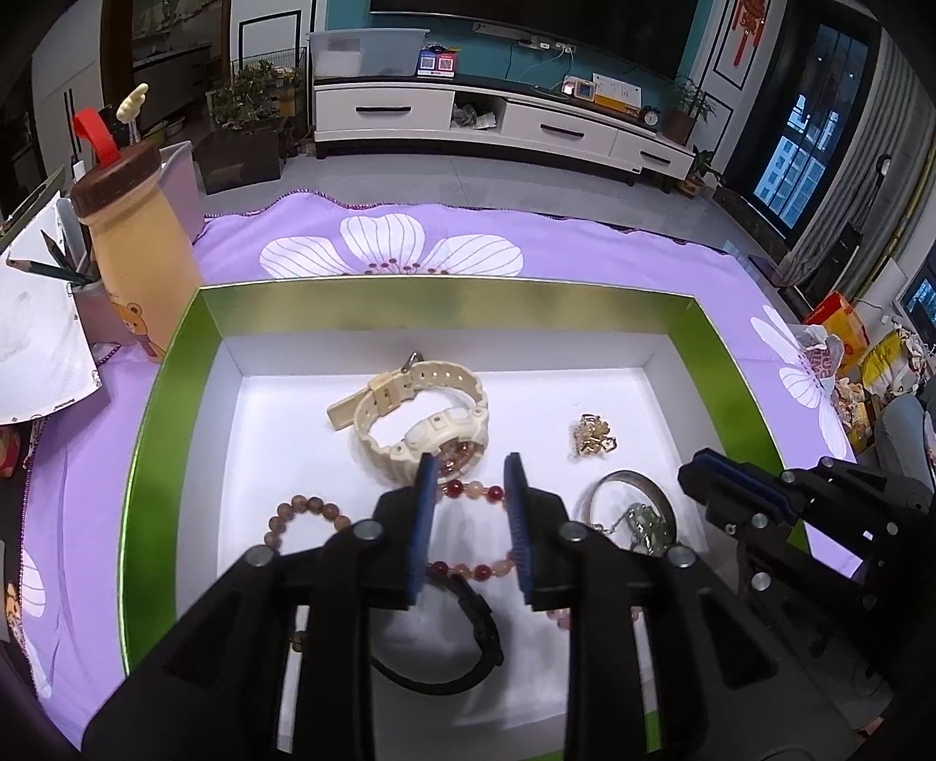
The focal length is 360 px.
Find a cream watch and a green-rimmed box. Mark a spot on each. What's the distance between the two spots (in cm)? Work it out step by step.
Cream watch: at (453, 434), depth: about 14.6 cm
Green-rimmed box: at (235, 434), depth: about 16.5 cm
Offset across the image: about 12.2 cm
Depth offset = 16.5 - 14.6 = 1.9 cm
Straight-line distance = sqrt(offset across the image^2 + depth offset^2) = sqrt(12.2^2 + 1.9^2) = 12.3 cm
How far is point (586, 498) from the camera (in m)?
0.177
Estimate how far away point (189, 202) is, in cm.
23.2
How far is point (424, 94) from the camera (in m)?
1.178
